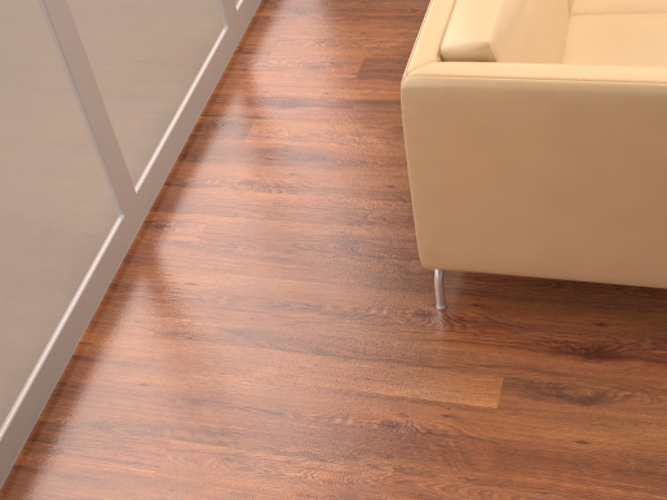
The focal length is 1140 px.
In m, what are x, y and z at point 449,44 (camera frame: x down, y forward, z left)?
(-0.48, 2.74, -0.27)

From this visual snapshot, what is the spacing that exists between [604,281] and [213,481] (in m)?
1.14

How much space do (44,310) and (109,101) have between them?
2.25ft

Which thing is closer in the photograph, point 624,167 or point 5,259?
point 624,167

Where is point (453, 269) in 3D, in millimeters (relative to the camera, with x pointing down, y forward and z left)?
(55, 3116, -323)

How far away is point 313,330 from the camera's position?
326 centimetres

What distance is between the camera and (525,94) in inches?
105

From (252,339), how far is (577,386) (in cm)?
92

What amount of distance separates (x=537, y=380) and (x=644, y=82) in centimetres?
85

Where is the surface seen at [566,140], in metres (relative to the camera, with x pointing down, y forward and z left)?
(-0.25, 2.71, -0.54)

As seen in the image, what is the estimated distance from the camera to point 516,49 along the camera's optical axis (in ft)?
9.28

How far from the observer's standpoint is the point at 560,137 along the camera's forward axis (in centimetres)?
271

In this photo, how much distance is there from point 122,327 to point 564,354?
4.23ft

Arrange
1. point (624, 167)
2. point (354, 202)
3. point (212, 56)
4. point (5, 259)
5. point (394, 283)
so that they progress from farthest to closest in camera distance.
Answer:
1. point (212, 56)
2. point (354, 202)
3. point (394, 283)
4. point (5, 259)
5. point (624, 167)

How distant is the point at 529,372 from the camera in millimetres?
3039

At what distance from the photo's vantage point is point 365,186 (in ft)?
12.1

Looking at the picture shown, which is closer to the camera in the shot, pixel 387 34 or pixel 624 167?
pixel 624 167

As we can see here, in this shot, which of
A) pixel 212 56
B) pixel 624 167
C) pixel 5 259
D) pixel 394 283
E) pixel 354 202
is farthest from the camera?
pixel 212 56

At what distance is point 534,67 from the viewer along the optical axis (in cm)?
266

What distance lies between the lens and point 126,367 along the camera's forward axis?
3262 mm

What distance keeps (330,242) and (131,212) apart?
0.64 m

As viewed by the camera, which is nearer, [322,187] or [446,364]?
[446,364]

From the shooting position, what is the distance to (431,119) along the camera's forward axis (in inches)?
109
